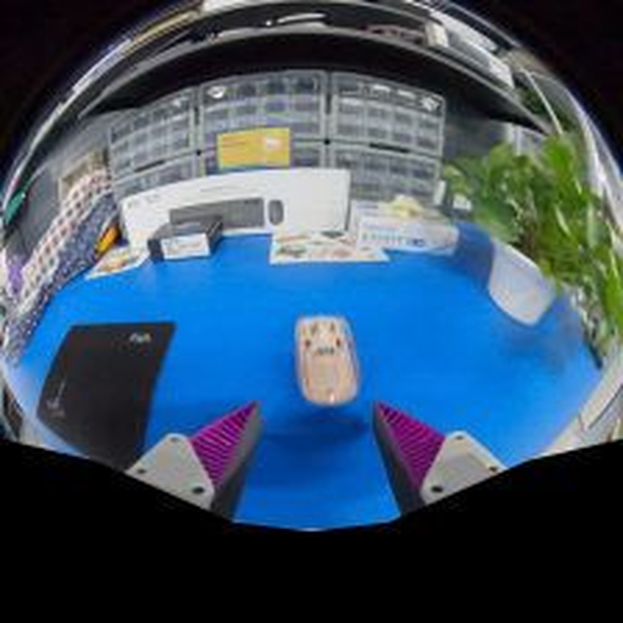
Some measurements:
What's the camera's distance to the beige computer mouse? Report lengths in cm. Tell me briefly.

Roughly 22.0 cm.

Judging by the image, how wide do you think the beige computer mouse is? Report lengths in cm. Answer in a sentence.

That'd be about 5.4 cm.

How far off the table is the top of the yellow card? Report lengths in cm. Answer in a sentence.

Its top is 21.9 cm up.

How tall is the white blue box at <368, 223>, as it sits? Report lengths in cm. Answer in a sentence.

Its top is 6.9 cm up.

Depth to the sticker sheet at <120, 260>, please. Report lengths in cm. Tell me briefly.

Close to 44.7 cm.

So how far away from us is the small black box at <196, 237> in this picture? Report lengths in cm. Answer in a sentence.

Its depth is about 39.9 cm.

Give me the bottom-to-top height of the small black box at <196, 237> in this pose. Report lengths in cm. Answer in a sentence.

It's 5.5 cm tall.

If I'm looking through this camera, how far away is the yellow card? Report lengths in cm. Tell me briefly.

Approximately 38.2 cm.

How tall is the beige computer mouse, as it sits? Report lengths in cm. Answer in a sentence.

It's 1.9 cm tall.

